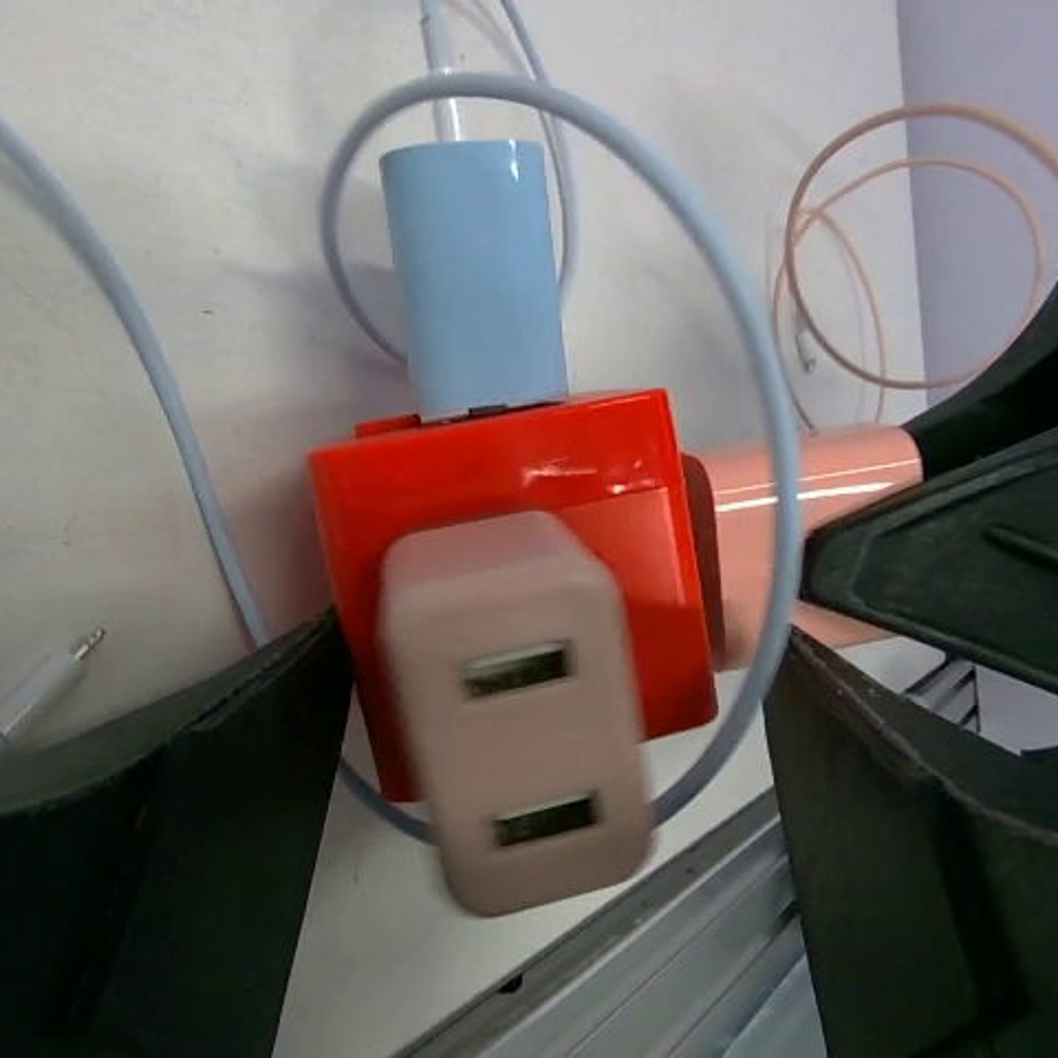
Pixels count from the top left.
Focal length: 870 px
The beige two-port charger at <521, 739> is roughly 0.027 m across.
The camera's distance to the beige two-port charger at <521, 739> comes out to 0.099 m.
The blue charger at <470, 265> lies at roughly 0.132 m from the camera.
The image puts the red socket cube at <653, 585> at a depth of 0.128 m.
